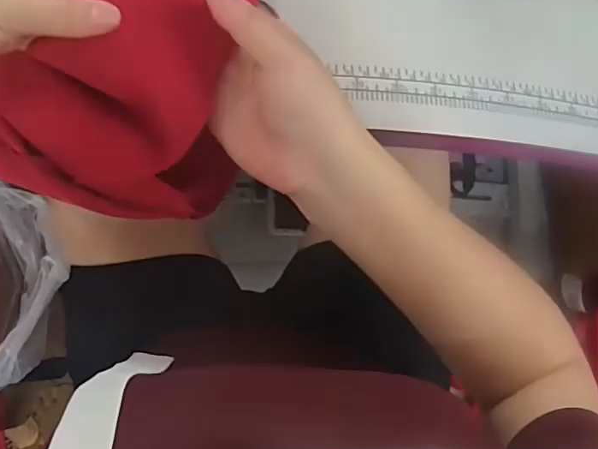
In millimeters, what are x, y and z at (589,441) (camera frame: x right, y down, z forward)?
(186, 123, 269)

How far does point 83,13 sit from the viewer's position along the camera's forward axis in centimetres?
21.5

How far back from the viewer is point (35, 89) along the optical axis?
0.27 metres

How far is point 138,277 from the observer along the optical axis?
1.788 feet

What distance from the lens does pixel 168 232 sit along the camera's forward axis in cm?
53.1

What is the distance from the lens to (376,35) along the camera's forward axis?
0.33 metres

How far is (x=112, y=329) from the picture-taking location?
0.54 metres

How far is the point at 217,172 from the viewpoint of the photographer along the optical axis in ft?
1.10

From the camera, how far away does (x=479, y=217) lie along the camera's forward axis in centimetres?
109.0

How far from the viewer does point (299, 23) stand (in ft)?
1.07
